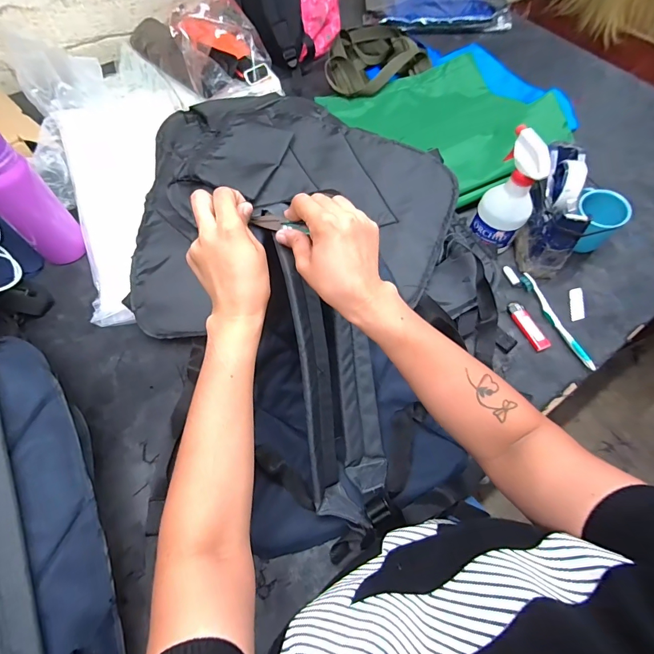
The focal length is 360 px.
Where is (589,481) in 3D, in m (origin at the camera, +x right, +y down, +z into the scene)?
(0.191, 0.113, 0.268)

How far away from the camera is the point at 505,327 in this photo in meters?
0.581

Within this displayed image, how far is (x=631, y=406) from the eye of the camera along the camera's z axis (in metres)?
1.338

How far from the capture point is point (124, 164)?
702 millimetres

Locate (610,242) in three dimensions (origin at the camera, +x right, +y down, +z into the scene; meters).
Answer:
(0.506, -0.150, 0.653)

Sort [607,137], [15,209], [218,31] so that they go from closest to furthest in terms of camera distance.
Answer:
[15,209] → [218,31] → [607,137]

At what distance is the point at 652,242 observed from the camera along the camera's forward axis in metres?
0.674

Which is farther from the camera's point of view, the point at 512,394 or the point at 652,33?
the point at 652,33

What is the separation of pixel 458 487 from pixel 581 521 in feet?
0.666

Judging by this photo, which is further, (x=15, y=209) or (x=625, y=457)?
(x=625, y=457)

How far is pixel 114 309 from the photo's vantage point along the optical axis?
575mm

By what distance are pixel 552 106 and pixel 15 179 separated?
2.906 ft

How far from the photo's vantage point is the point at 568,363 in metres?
0.554

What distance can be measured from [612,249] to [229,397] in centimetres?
71.1

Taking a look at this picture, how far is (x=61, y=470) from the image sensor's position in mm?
397

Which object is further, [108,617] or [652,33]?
[652,33]

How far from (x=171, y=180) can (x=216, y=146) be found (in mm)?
91

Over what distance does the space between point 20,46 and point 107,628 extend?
1.120 metres

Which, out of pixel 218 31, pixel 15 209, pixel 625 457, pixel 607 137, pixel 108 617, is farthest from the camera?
pixel 625 457

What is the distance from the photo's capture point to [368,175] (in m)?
0.604

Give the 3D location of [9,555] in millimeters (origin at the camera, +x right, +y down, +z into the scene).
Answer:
(-306, 220, 346)

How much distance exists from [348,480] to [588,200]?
0.587 m

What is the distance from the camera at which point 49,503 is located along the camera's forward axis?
378 millimetres
